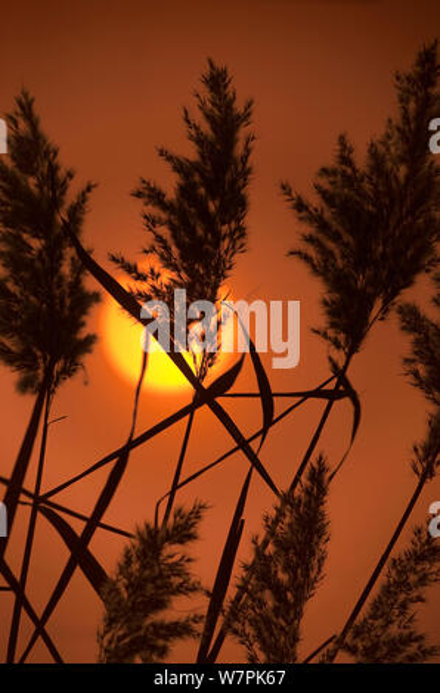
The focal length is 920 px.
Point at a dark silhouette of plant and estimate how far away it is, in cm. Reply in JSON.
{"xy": [200, 218], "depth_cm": 91.3}
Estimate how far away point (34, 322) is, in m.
0.883
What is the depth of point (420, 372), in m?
0.989
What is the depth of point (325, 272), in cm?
95.0
